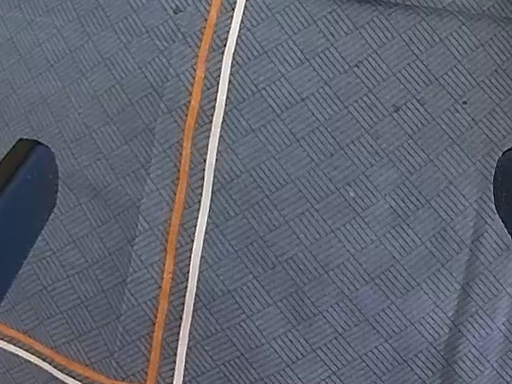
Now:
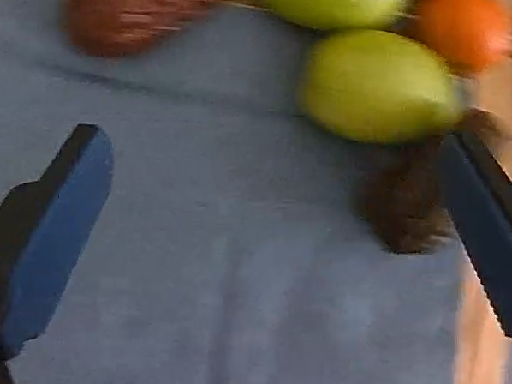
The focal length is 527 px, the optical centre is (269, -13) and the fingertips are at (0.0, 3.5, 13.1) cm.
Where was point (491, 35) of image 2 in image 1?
out of view
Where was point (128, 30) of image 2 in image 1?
out of view
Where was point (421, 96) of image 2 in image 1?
out of view
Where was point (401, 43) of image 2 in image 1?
out of view
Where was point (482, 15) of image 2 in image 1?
out of view
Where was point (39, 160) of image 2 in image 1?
[315, 72]
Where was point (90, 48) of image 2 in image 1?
out of view
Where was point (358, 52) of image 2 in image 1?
out of view
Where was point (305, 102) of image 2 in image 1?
out of view
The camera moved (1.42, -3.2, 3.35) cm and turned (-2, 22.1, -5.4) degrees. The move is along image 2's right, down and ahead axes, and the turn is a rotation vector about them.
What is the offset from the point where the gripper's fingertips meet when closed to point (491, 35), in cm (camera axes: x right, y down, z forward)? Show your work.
Match in image 1: out of view, so can't triangulate
Depth by eye ≈ 17.8 cm
Right of the camera ≈ 8.0 cm
Down from the camera ≈ 1.7 cm
Offset = (right, down, depth) - fingertips = (8.0, 1.7, 17.8) - (0.0, 3.5, 13.1) = (8.0, -1.8, 4.7) cm
Would the fingertips close on that exact spot? no
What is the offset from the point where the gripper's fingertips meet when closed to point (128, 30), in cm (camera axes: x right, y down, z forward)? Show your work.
Match in image 1: out of view, so can't triangulate
Depth by eye ≈ 15.1 cm
Right of the camera ≈ -4.2 cm
Down from the camera ≈ 1.2 cm
Offset = (right, down, depth) - fingertips = (-4.2, 1.2, 15.1) - (0.0, 3.5, 13.1) = (-4.2, -2.3, 2.0) cm
Would the fingertips close on that exact spot? no
